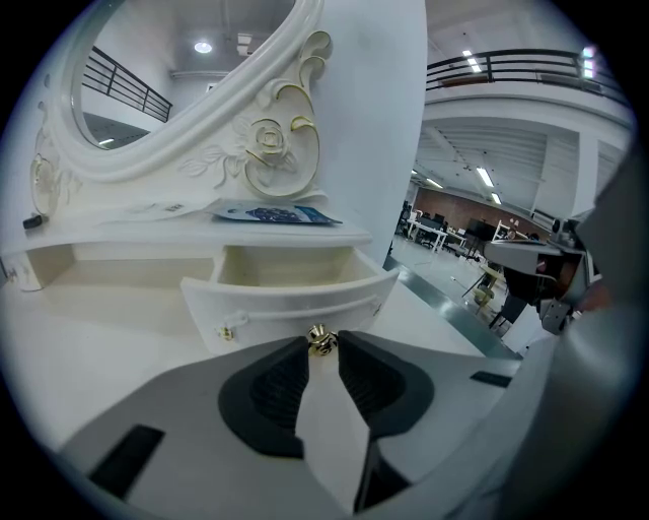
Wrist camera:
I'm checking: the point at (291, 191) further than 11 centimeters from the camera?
yes
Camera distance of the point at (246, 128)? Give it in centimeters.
16.1 centimeters
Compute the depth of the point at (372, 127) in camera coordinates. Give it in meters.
0.278 meters
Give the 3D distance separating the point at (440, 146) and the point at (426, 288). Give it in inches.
115.7 inches
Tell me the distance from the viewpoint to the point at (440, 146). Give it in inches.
90.9 inches
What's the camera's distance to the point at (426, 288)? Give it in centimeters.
216.3 centimeters
